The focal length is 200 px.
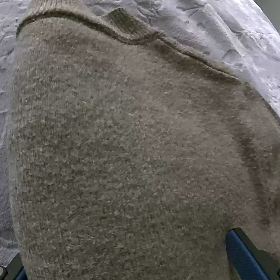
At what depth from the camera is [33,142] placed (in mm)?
63

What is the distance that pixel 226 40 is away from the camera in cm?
18.8

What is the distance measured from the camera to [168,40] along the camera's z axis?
0.403ft

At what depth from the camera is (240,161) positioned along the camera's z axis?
12.1 centimetres

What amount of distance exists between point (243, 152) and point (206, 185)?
48mm

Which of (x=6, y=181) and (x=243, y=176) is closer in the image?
(x=6, y=181)

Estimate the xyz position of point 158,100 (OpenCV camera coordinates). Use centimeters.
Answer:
(1.0, -2.1, 10.4)

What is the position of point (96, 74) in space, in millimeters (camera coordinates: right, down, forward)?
(-20, -30, 87)

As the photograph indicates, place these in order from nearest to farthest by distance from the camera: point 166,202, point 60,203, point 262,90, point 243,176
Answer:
1. point 60,203
2. point 166,202
3. point 243,176
4. point 262,90

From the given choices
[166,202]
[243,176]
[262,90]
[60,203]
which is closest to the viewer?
[60,203]

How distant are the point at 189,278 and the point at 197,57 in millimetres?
136

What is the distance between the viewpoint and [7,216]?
0.080 meters

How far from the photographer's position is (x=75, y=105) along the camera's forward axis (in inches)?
2.96

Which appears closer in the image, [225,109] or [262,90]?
[225,109]

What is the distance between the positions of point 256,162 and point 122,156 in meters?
0.101

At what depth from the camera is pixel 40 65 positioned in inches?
2.84

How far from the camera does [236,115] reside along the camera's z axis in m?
0.131

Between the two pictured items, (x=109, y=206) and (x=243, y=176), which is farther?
(x=243, y=176)

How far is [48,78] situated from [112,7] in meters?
0.106

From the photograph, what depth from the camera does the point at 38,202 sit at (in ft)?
0.191

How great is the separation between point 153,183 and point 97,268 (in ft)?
0.134

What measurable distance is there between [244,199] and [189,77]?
8.7 cm

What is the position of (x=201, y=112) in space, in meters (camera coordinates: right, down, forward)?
(0.038, -0.018, 0.119)
